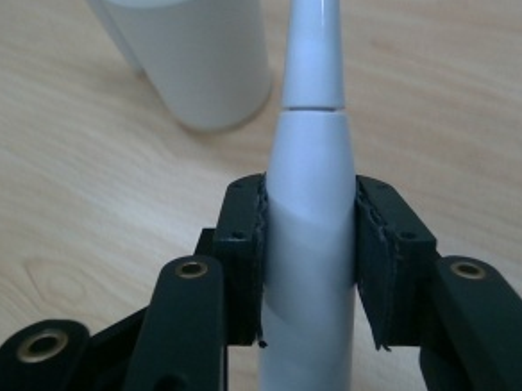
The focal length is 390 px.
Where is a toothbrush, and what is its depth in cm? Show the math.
Location: (308, 306)
Opposite edges: (266, 180), (354, 184)
Span in the image = sqrt((354 - 266)^2 + (184 - 180)^2) = 88 px
Actual span: about 2.1 cm
Depth = focal length * actual span / span in the image = 390 * 2.1 / 88 = 9.3 cm
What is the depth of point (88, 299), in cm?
20.3
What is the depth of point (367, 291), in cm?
8.7
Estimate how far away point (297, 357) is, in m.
0.092
